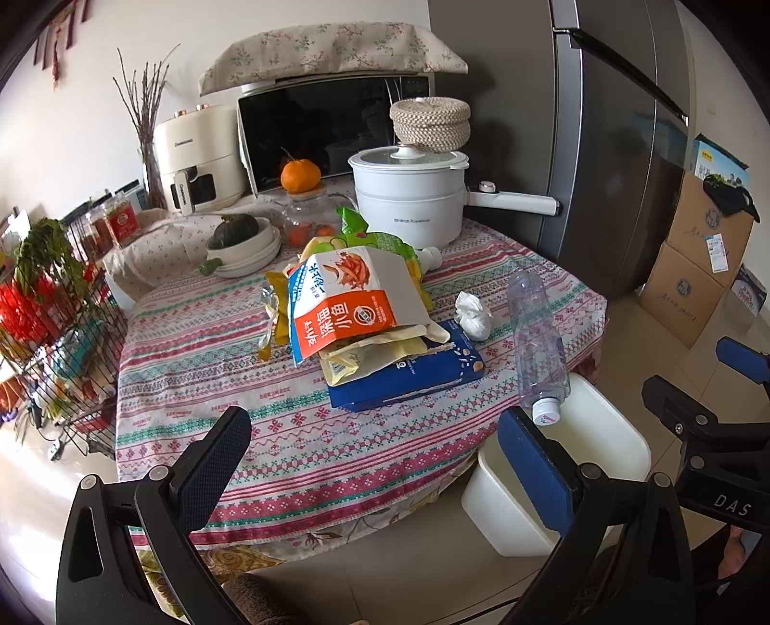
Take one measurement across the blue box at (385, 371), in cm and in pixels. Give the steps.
Actual size ≈ 17.6 cm
Opposite edges: (328, 388), (473, 347)
Apparent size = sqrt((473 - 328)^2 + (388 - 347)^2) = 151 px
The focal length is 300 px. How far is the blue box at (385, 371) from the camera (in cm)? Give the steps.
Distance = focal length * actual size / apparent size = 300 * 17.6 / 151 = 35.0 cm
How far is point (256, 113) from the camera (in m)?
0.47
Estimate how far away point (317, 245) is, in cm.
38.9
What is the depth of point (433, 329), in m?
0.36
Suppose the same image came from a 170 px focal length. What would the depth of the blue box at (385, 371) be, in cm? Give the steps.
Distance = focal length * actual size / apparent size = 170 * 17.6 / 151 = 19.8 cm
